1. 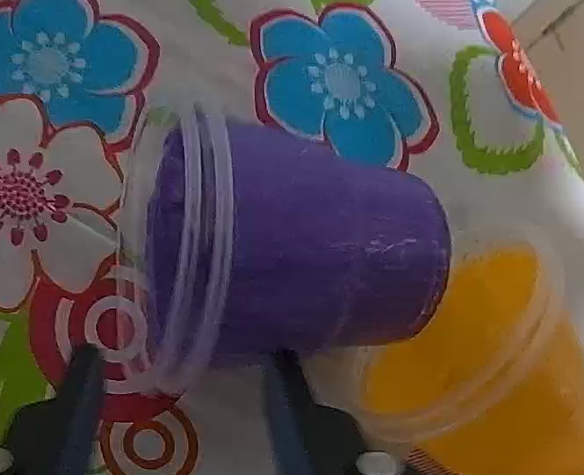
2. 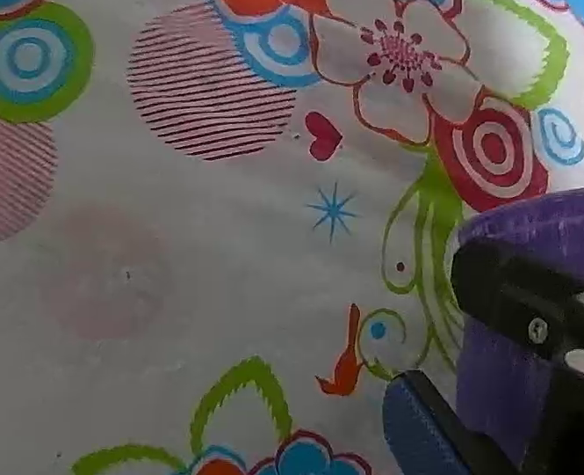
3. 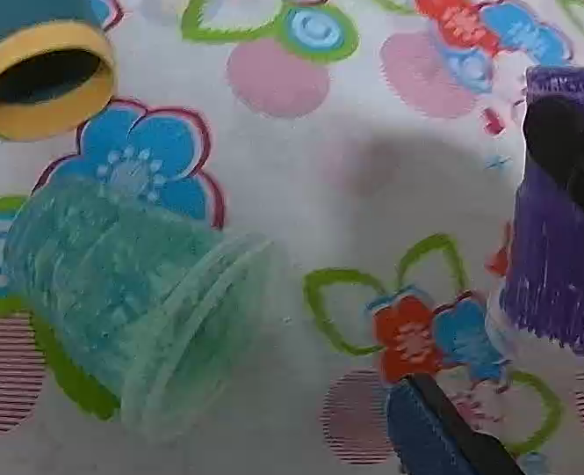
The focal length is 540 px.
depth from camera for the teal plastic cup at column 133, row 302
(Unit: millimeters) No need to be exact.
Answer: 146
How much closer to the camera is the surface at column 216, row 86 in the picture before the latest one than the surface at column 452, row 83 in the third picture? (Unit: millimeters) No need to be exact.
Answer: 103
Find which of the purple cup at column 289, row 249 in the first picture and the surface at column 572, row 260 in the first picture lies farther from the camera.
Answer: surface at column 572, row 260 in the first picture
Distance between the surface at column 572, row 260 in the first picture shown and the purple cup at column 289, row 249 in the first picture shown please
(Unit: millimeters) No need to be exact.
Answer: 184
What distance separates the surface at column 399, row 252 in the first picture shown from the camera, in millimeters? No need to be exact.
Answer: 131
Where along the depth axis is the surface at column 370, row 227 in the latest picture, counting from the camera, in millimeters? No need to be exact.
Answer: 243
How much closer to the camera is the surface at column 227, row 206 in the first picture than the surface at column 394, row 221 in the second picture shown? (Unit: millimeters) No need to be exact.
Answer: 83
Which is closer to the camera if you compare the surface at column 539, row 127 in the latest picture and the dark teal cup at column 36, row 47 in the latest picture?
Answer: surface at column 539, row 127 in the latest picture
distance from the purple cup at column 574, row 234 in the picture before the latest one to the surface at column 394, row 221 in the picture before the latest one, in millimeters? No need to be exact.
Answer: 82
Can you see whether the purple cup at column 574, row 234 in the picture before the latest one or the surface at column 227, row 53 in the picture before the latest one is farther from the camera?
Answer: surface at column 227, row 53 in the picture before the latest one
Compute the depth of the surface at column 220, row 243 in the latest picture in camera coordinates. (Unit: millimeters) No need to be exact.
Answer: 158
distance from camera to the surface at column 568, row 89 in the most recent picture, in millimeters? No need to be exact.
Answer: 124
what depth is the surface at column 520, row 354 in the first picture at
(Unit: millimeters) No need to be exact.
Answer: 128
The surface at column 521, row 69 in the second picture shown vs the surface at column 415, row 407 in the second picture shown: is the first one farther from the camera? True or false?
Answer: True
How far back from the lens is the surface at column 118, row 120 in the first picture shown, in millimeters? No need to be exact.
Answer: 176
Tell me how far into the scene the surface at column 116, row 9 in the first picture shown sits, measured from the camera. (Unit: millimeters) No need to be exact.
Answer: 187
